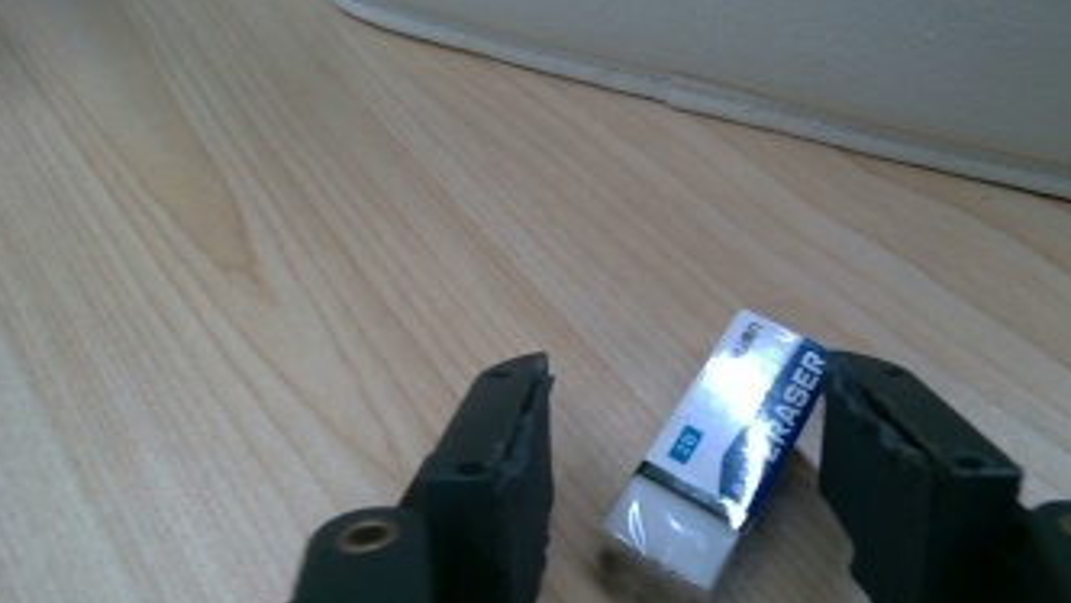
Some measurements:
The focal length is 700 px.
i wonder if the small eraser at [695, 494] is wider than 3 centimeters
nope
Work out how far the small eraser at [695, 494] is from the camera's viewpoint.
Looks like 9.7 centimeters.
